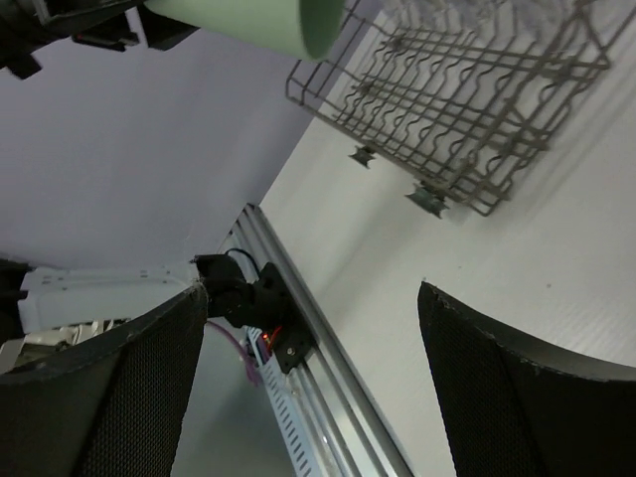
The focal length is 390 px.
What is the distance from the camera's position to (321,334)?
0.520 m

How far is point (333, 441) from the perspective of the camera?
0.446 metres

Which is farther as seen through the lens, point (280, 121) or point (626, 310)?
point (280, 121)

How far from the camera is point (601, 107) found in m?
0.339

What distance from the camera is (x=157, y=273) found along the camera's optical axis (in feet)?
1.646

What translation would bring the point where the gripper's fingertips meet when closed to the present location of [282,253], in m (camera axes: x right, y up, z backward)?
(-0.055, -0.004, -0.515)

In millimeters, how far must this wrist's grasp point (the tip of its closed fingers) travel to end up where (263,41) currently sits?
187

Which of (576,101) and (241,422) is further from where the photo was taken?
(241,422)

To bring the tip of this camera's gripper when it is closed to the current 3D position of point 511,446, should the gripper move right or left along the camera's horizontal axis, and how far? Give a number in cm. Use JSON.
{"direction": "right", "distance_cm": 4.2}

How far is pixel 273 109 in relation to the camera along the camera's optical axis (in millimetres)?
761

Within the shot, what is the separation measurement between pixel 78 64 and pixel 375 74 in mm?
469

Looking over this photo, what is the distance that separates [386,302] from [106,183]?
0.565 meters

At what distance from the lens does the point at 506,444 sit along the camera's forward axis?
82 mm

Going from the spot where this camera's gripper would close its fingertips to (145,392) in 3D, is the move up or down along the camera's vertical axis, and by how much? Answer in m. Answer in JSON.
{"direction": "down", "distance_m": 0.017}

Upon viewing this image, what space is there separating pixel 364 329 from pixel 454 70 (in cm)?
34.6

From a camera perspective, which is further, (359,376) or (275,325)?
(275,325)

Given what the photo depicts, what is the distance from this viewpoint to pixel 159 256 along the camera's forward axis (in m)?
0.835

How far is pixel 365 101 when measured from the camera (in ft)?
2.015

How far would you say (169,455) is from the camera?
11.1 centimetres

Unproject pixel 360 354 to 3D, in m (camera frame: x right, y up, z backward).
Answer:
(0.052, -0.136, -0.459)

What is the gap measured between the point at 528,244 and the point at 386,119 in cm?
29.2

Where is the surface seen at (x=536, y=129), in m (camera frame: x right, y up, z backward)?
(0.214, 0.107, -0.375)

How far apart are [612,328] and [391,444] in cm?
22.7

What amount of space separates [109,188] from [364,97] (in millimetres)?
491

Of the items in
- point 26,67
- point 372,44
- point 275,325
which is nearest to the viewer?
point 26,67

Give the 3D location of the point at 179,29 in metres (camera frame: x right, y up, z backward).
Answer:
(-0.111, 0.171, -0.312)

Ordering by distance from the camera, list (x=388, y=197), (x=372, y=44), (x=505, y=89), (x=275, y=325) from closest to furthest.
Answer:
(x=505, y=89)
(x=388, y=197)
(x=275, y=325)
(x=372, y=44)
